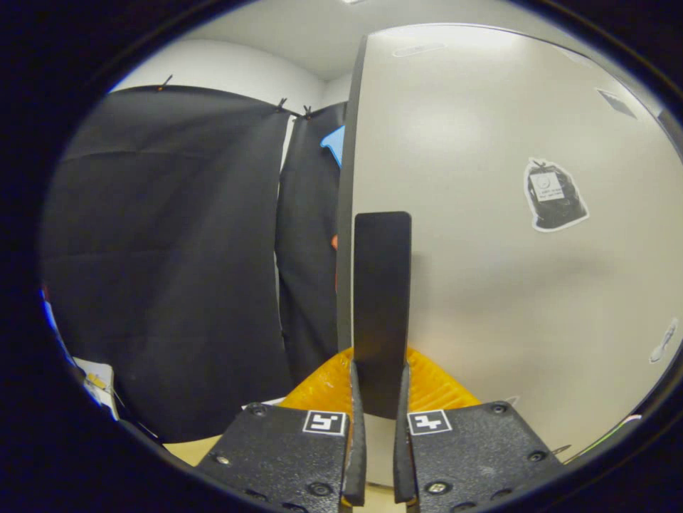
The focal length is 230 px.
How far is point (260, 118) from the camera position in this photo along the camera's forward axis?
58.7 cm

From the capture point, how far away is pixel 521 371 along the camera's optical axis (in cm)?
8.4

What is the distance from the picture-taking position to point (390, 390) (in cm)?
10.6

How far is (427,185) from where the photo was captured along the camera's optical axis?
123 mm

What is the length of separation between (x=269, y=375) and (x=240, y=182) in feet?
2.145

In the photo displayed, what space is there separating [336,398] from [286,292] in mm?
579

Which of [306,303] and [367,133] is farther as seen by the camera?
[306,303]

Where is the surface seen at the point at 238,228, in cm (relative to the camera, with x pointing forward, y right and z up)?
(56.5, -27.9, 8.5)

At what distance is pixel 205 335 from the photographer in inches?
20.04

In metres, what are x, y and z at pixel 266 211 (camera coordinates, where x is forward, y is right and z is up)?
(0.624, -0.220, 0.144)

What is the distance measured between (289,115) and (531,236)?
0.860 meters

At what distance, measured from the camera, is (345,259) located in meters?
0.149

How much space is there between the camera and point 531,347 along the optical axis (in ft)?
0.273

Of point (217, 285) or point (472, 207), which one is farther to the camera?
point (217, 285)

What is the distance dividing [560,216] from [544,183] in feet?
0.078

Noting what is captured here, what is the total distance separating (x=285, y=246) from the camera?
61.2 centimetres

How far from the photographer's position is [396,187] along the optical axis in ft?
0.441

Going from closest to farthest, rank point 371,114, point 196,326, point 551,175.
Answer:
point 551,175, point 371,114, point 196,326

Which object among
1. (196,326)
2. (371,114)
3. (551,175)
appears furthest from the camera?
(196,326)

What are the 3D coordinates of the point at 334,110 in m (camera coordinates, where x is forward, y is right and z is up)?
(0.576, -0.045, 0.517)

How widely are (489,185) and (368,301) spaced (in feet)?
0.325

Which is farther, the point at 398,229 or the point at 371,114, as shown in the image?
the point at 371,114
